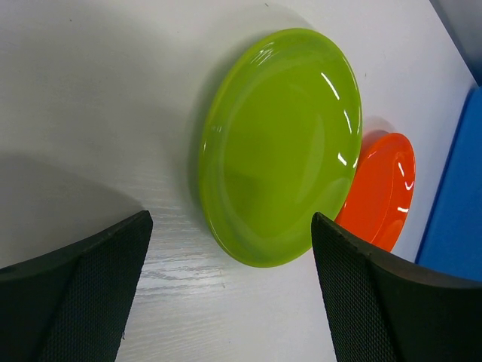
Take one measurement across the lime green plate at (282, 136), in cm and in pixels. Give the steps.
Actual span ≈ 14.9 cm
Edge pixels: (253, 266), (306, 29)
Span in the image = √((306 − 253)² + (266 − 29)²) = 243 px
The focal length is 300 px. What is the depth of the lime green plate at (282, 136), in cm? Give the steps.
Distance from the camera = focal length × actual span ÷ span in the image = 300 × 14.9 ÷ 243 = 18.4 cm
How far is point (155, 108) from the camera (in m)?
0.138
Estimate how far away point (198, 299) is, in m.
0.184
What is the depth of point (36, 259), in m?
0.085
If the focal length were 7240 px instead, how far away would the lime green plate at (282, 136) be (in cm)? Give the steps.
Distance from the camera = focal length × actual span ÷ span in the image = 7240 × 14.9 ÷ 243 = 443.9 cm
